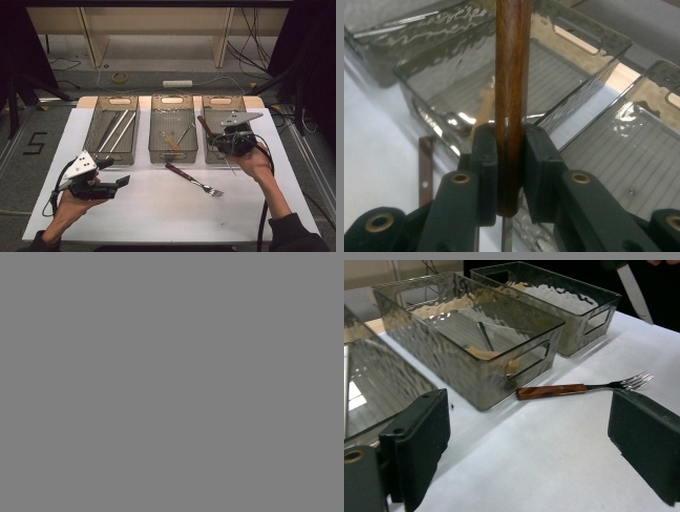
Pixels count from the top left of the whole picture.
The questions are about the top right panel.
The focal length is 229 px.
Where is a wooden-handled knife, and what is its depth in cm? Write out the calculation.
Pixel: (512, 79)
Endpoints: (495, 108), (526, 108)
Span in pixels = 526 - 495 = 31 px
Physical span ~ 1.2 cm
Depth = focal length * physical span / span in pixels = 229 * 1.2 / 31 = 8.9 cm
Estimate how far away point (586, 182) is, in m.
0.066
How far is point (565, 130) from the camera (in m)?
0.301
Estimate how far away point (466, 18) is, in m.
0.342
